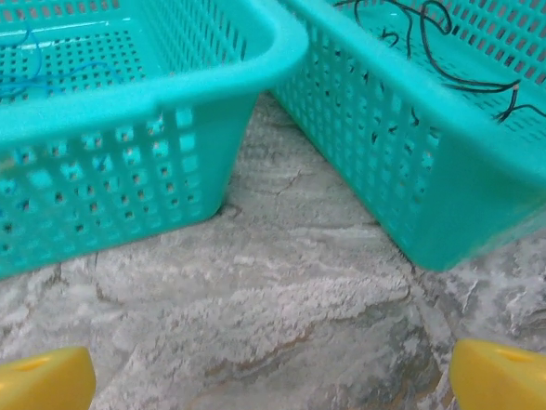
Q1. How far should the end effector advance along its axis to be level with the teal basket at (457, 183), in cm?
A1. 4.9

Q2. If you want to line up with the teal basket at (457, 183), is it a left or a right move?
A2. right

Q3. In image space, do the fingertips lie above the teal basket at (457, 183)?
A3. no

